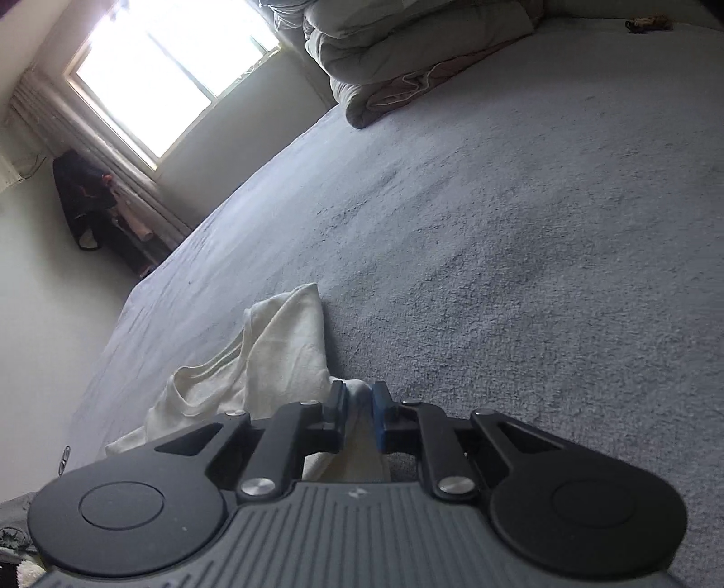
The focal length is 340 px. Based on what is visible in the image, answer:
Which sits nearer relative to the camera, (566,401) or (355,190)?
(566,401)

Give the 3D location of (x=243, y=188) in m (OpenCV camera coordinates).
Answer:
(-0.434, -0.450, 1.180)

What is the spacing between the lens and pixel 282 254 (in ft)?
1.403

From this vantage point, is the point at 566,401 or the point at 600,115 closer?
the point at 566,401

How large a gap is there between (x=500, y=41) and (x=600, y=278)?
62.5 centimetres

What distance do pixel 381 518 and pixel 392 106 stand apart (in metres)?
0.682

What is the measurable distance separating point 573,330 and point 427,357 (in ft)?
0.261

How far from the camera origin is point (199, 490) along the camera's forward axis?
5.1cm

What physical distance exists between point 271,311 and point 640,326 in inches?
10.73

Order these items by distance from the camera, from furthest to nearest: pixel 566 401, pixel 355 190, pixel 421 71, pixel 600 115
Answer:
pixel 421 71 > pixel 355 190 > pixel 600 115 > pixel 566 401

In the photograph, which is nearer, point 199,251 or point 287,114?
point 199,251

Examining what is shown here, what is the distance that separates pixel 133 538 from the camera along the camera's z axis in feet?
0.112

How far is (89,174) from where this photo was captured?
167.1 cm

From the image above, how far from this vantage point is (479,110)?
13.37 inches

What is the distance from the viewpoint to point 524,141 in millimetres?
244

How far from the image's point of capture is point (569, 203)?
174 mm

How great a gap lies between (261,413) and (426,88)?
0.614m

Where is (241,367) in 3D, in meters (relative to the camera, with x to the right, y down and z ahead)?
(-0.102, 0.054, 0.284)

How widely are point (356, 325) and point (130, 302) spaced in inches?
63.04

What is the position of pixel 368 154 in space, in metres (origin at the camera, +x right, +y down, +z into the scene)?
(0.018, -0.230, 0.474)

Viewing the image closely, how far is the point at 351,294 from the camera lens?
0.263m

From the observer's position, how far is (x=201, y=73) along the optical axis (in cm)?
179.9

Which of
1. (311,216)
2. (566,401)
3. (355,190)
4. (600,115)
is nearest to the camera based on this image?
(566,401)
